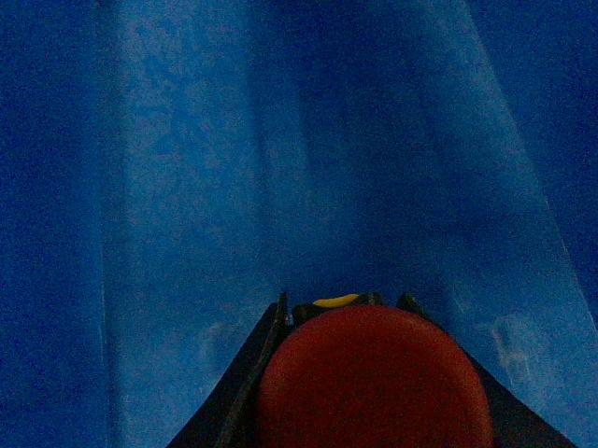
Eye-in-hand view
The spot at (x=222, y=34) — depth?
about 30.9 centimeters

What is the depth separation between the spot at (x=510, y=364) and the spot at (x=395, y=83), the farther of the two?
about 7.2 centimeters

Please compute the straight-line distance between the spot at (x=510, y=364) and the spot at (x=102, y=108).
about 32.8 centimeters

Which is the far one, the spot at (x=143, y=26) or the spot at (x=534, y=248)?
the spot at (x=143, y=26)

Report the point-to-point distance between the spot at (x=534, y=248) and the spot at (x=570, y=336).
about 5.5 centimeters

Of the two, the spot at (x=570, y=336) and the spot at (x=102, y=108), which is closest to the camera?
the spot at (x=570, y=336)

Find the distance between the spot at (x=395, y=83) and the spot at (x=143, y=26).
about 21.4 centimeters

